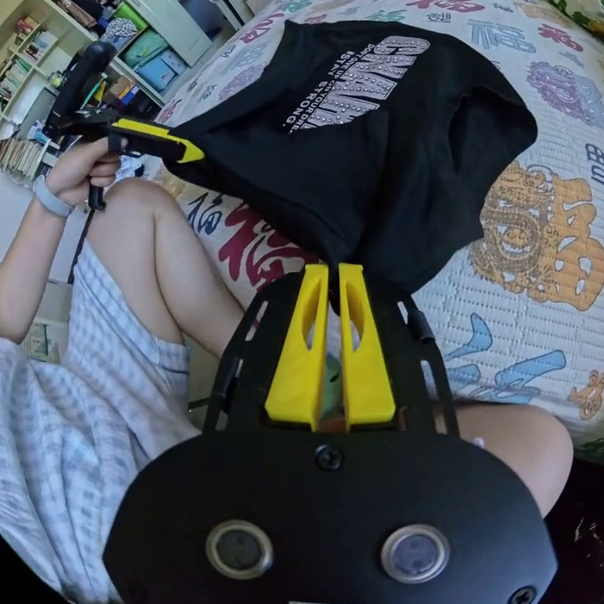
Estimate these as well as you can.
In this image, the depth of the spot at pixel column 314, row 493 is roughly 4.4 cm.
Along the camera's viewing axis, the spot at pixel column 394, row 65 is 29.0 cm out.
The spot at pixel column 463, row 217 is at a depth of 21.9 cm.
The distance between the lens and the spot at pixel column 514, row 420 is 17.8 cm.
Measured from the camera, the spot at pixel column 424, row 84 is 23.2 cm away.
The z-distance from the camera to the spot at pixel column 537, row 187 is 19.1 cm.
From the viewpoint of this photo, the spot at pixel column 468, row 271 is 22.7 cm away.
